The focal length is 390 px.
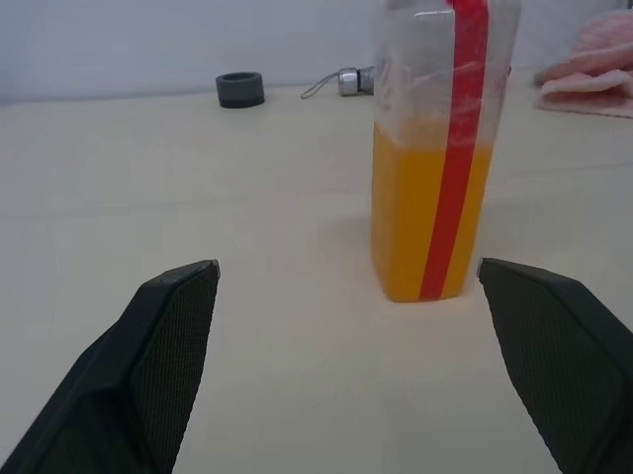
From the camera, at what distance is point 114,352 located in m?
0.061

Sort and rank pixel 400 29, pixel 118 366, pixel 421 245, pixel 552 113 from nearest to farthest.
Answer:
1. pixel 118 366
2. pixel 400 29
3. pixel 421 245
4. pixel 552 113

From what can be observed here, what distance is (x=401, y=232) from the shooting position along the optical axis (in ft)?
0.608

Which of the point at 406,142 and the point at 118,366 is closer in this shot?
the point at 118,366

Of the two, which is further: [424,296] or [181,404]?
[424,296]

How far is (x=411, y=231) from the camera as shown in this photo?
0.184 metres

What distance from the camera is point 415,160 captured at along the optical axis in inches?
6.55

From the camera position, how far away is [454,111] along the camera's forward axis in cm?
15.6

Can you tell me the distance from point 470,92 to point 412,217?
58 mm

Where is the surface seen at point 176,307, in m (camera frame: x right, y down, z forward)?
(-0.027, 0.014, 0.075)

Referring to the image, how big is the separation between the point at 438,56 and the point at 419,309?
0.123m

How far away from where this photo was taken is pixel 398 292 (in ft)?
0.675

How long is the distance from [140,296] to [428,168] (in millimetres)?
131

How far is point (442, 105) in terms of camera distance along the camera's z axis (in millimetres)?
155

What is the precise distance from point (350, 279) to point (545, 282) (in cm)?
15.5

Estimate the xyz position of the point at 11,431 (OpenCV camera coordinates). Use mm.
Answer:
(-122, 77, 152)

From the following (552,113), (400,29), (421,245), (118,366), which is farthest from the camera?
(552,113)

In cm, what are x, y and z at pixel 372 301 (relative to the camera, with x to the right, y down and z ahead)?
(2.9, 3.6, 21.3)

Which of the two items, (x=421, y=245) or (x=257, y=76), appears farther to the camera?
(x=257, y=76)

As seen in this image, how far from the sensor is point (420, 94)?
15.4 centimetres

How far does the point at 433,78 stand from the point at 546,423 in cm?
12.3

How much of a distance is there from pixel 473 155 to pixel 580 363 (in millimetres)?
117

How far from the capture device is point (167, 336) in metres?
0.070
